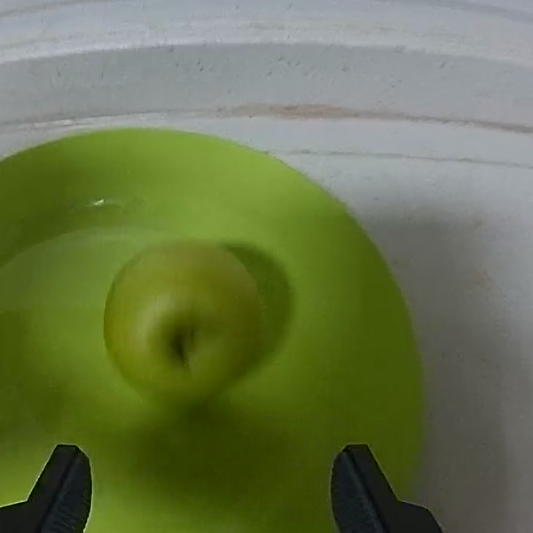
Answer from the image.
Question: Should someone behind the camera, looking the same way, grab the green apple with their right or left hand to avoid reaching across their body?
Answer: Left.

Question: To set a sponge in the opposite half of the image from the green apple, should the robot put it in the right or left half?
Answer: Right.

